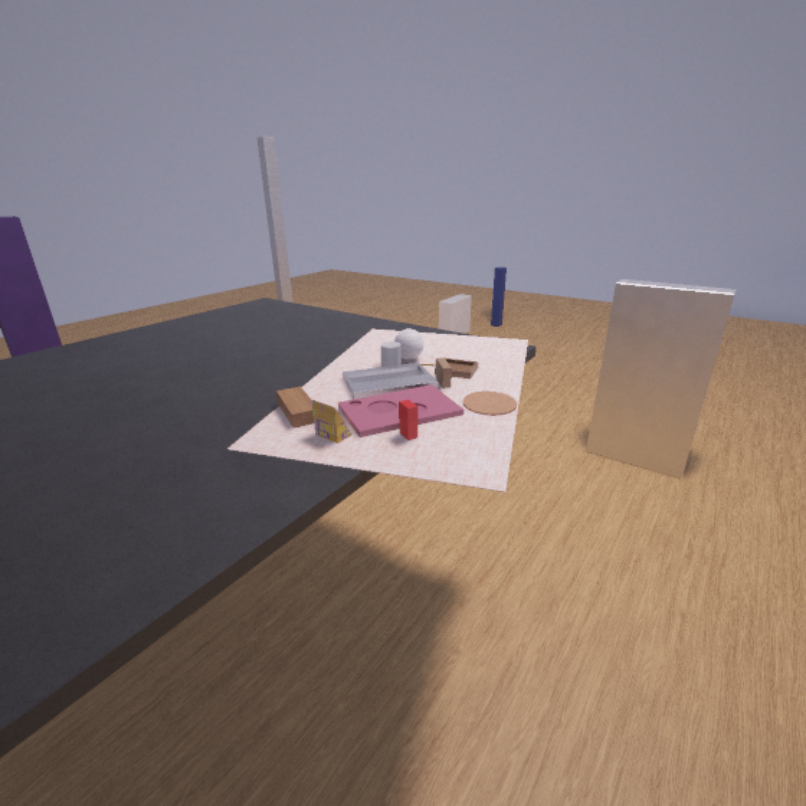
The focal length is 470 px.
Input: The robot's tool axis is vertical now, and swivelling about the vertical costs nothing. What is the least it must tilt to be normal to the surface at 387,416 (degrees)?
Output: 3
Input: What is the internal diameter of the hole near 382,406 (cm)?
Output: 5
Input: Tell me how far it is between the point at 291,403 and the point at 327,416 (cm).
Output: 12
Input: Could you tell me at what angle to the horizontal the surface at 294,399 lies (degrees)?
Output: 1
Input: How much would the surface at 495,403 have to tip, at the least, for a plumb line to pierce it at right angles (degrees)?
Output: 0
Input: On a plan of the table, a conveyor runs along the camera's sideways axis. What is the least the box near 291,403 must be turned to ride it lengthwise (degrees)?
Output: 63
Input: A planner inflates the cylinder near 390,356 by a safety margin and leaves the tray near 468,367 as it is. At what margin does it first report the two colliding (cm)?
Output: 9
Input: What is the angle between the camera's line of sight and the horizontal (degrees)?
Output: 25
